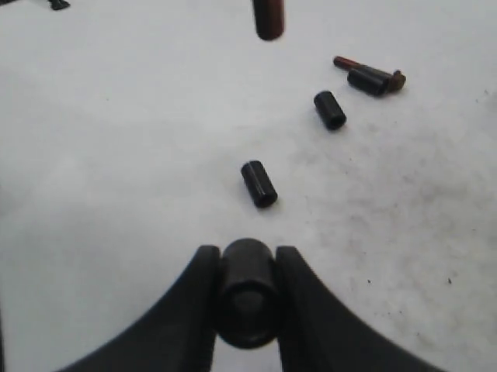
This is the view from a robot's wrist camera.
Question: Looking at the picture, what's the actual width of the loose sleeve seen at (258, 184)?
a) 0.7 inches
b) 1.4 inches
Answer: a) 0.7 inches

Question: What's the depth to the loose sleeve seen at (258, 184)?
a) 11.0 inches
b) 5.1 inches
c) 7.4 inches
d) 3.4 inches
Answer: a) 11.0 inches

Question: The bench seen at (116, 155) or the black sleeve seen at (247, 298), which one's closer?
a) the bench
b) the black sleeve
Answer: b) the black sleeve

